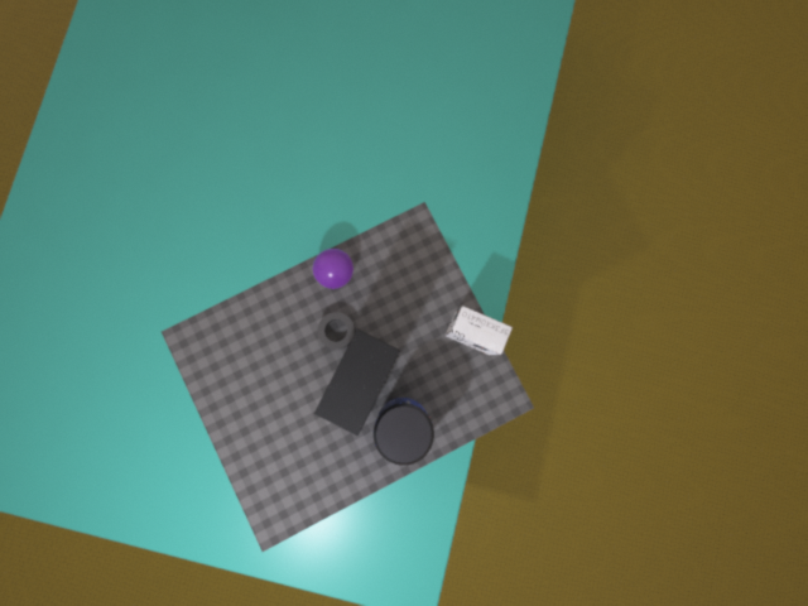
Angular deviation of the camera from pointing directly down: 7°
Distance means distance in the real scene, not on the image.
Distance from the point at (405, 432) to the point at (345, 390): 3.8 in
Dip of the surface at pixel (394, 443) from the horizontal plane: 0°
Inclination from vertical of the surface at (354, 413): 90°
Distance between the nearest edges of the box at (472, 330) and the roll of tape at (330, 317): 5.1 in
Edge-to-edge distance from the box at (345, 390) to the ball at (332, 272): 2.9 in
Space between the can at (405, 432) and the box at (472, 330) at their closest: 4.0 in
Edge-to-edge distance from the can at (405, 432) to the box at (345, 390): 0.4 in
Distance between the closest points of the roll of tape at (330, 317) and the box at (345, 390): 0.5 in
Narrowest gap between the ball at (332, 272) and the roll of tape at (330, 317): 1.3 in
